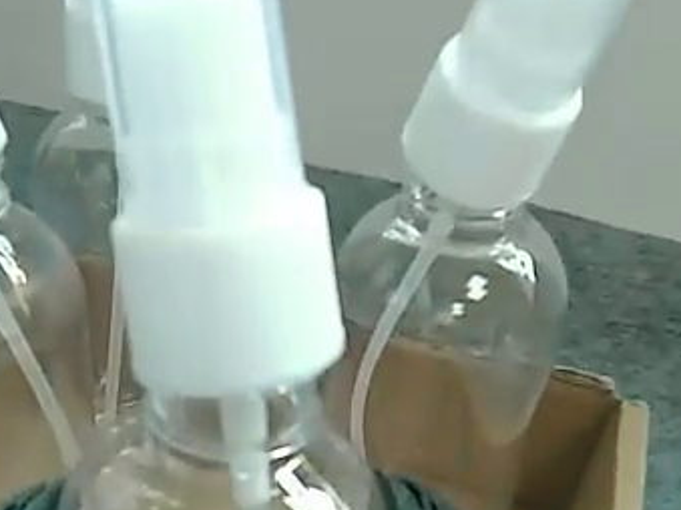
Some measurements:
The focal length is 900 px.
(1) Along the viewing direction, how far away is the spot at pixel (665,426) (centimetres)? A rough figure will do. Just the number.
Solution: 27
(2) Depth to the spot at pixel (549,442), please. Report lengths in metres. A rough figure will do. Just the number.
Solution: 0.22
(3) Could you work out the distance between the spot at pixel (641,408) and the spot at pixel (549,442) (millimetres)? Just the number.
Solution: 24
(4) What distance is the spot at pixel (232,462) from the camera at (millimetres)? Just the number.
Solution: 97
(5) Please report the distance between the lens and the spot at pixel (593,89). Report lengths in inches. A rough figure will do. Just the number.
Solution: 14
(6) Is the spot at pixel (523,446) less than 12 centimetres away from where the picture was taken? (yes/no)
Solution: No.
